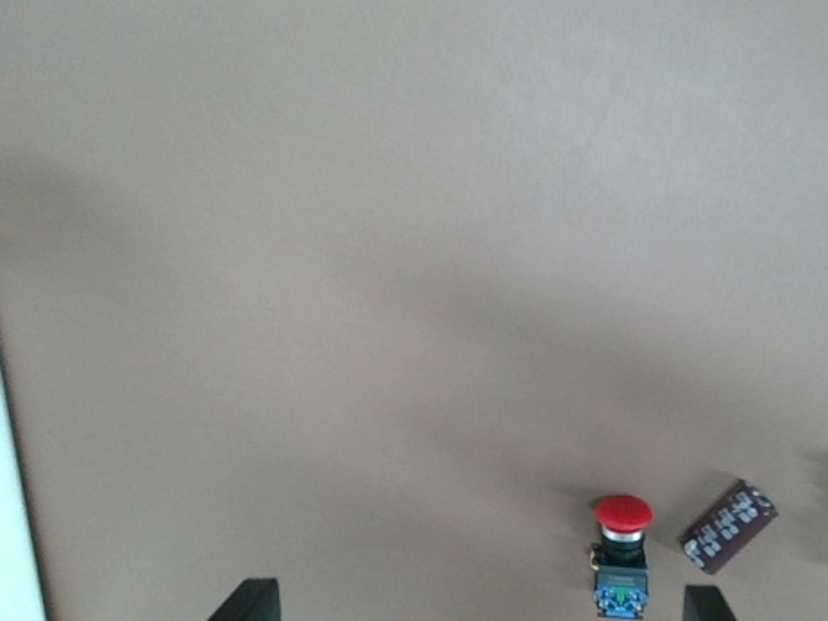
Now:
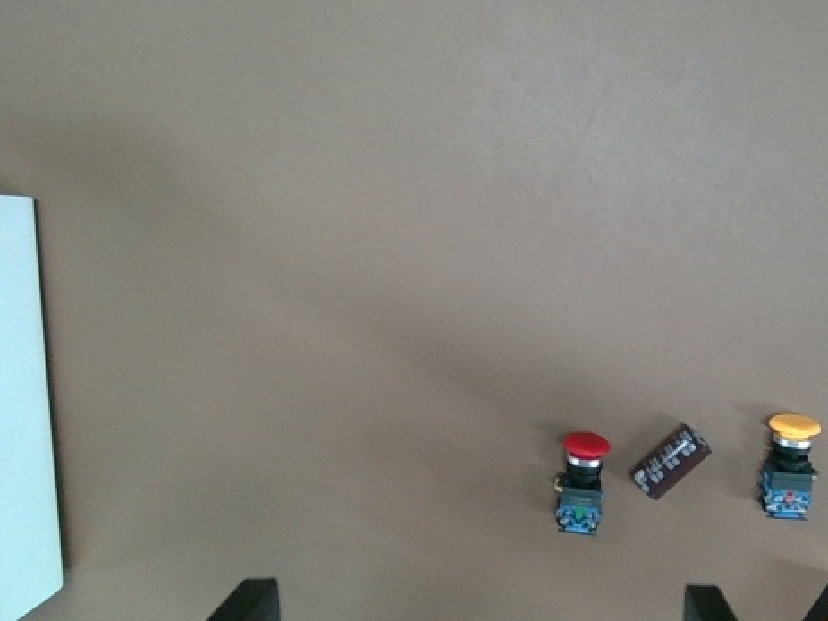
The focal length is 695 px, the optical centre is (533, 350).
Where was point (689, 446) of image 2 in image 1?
[749, 510]
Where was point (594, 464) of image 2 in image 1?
[635, 537]
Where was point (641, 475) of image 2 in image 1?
[692, 546]
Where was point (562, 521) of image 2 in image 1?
[601, 604]
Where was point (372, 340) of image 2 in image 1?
[365, 403]
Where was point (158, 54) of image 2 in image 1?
[97, 94]
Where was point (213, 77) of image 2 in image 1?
[160, 115]
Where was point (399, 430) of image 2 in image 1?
[405, 503]
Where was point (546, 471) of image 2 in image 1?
[578, 542]
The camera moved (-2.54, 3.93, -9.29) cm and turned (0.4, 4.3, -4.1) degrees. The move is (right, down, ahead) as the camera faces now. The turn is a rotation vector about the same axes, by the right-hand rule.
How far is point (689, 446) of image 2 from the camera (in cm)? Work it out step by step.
Same point in image 1: (749, 510)
Lens distortion: small
Without the rotation = (749, 510) rotated by (-0.4, -4.3, 4.1) degrees = (682, 525)
Shift in y = 525 - 446 = 79 px
Pixels from centre = 525 - 350 = 175 px
Depth = (focal length * move down - pixels from centre * move ahead) / shift = (695 * 3.93 - 175 * (-9.29)) / 79 = (2731.35 - (-1625.75)) / 79 = 4357.1 / 79 = 55.2 cm
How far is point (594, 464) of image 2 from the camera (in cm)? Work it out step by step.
Same point in image 1: (635, 537)
Lens distortion: small
Without the rotation = (635, 537) rotated by (-0.4, -4.3, 4.1) degrees = (569, 546)
Shift in y = 546 - 464 = 82 px
Pixels from centre = 546 - 350 = 196 px
Depth = (focal length * move down - pixels from centre * move ahead) / shift = (695 * 3.93 - 196 * (-9.29)) / 82 = (2731.35 - (-1820.84)) / 82 = 4552.19 / 82 = 55.5 cm
